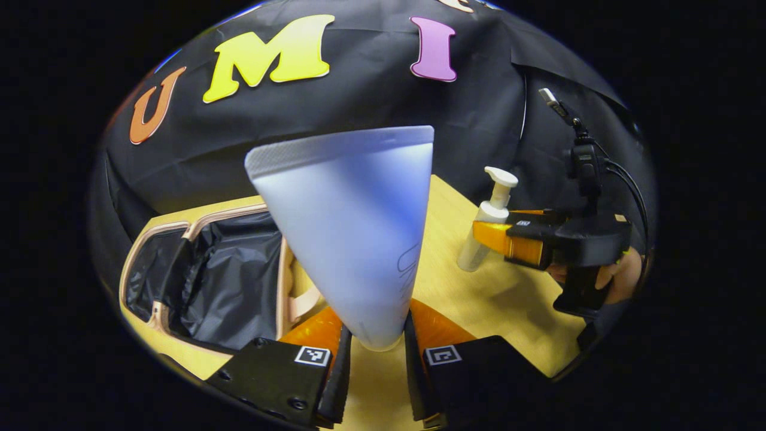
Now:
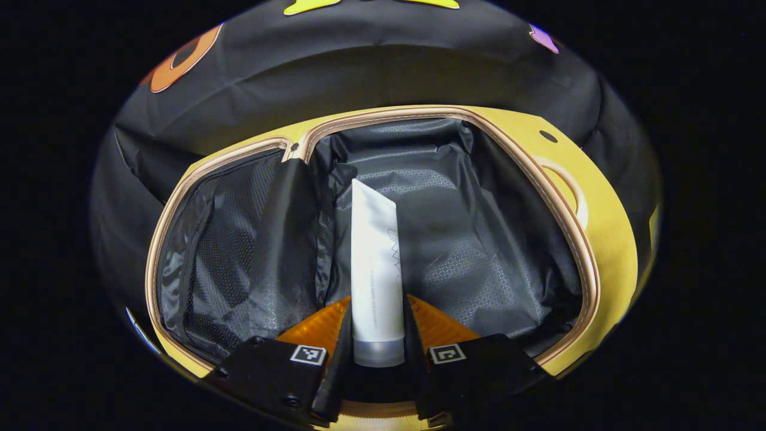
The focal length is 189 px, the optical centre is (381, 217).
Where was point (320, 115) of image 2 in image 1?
[229, 199]
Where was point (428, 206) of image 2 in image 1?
[245, 272]
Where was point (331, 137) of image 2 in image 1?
[211, 224]
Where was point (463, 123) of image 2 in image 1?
hidden
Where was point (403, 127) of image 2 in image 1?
[244, 219]
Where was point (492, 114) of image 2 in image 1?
hidden
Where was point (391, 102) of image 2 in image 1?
hidden
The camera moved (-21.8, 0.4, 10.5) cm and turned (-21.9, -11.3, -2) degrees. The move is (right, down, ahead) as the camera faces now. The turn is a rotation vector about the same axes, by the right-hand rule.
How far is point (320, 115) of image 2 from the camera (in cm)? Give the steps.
Match in image 1: (229, 199)
Lens distortion: too large to triangulate
Estimated depth ~ 32.7 cm
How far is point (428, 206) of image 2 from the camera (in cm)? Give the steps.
Match in image 1: (245, 272)
Lens distortion: too large to triangulate
Estimated depth ~ 19.2 cm
